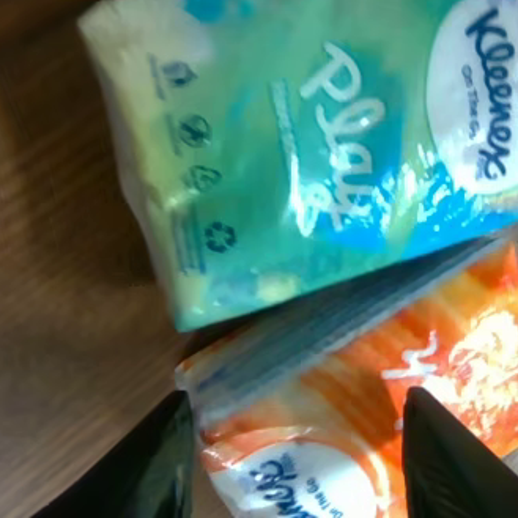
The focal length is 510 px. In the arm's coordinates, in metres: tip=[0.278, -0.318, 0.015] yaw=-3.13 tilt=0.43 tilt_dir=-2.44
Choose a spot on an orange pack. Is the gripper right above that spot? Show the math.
Orange pack: at (298, 429)
Going straight down, the gripper lands at: (297, 416)
Error right in the picture: about 0.000 m
Error up in the picture: about -0.002 m
Picture right, in the arm's axes = (cos(yaw), sin(yaw)) = (cos(-3.13), sin(-3.13)) = (-1.000, -0.012)
Picture up, in the arm's axes = (-sin(yaw), cos(yaw)) = (0.012, -1.000)
Move = error right * picture right + error up * picture up = 0.000 * (-1.000, -0.012) + (-0.002) * (0.012, -1.000) = (0.000, 0.002) m
Goal = tip + move = (0.278, -0.318) + (0.000, 0.002) = (0.278, -0.316) m
Length of the move = sqrt(0.000^2 + 0.002^2) = 0.002 m
Lined up (within 0.02 m)? 0.002 < 0.02, so yes
